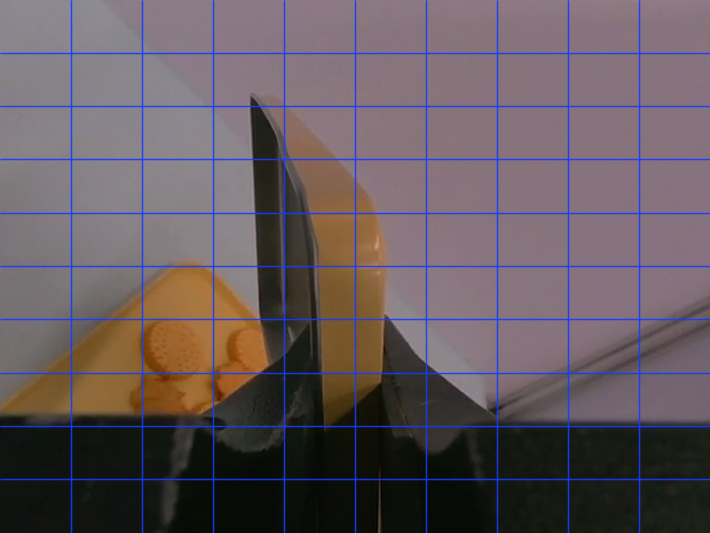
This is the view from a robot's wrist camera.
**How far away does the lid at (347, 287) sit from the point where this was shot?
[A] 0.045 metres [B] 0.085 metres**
[B] 0.085 metres

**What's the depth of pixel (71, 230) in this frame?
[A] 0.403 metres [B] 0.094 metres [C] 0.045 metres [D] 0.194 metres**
[A] 0.403 metres

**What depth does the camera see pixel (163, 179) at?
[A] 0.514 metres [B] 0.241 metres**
[A] 0.514 metres

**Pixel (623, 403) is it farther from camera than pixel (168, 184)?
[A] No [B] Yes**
[B] Yes

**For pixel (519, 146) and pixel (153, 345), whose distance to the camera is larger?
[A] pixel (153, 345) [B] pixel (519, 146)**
[B] pixel (519, 146)

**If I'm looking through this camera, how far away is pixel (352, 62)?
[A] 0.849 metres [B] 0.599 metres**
[B] 0.599 metres

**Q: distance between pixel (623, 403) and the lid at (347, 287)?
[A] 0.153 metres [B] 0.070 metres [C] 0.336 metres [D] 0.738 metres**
[D] 0.738 metres

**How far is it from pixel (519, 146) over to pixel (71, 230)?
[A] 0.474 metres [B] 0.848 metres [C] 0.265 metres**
[A] 0.474 metres

